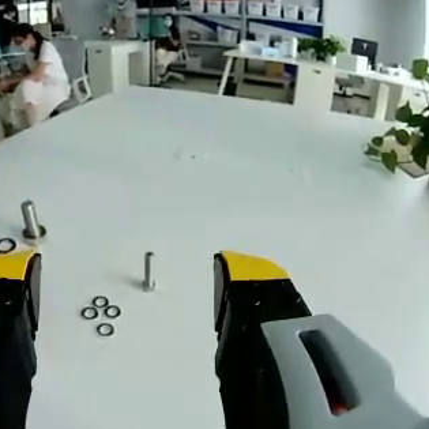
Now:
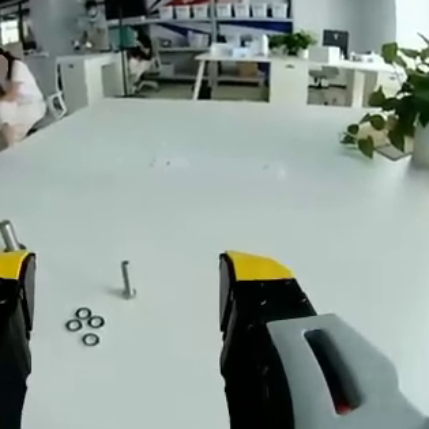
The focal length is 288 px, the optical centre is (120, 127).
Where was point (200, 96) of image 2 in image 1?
[225, 92]
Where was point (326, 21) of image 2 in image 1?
[356, 29]
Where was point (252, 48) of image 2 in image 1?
[281, 49]
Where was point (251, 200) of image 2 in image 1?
[274, 202]
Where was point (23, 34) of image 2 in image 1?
[52, 16]
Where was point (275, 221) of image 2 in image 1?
[296, 225]
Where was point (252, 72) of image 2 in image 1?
[278, 73]
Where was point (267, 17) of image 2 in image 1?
[298, 19]
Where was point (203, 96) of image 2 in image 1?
[228, 92]
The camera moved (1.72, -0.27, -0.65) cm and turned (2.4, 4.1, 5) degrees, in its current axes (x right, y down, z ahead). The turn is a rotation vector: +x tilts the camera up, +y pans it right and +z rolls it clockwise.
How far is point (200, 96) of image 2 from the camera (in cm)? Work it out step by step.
In image 1: (225, 92)
Lens distortion: too large to triangulate
Depth by eye ≈ 382.0 cm
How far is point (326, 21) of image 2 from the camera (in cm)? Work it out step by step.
In image 1: (356, 29)
Lens distortion: too large to triangulate
Depth by eye ≈ 393.1 cm
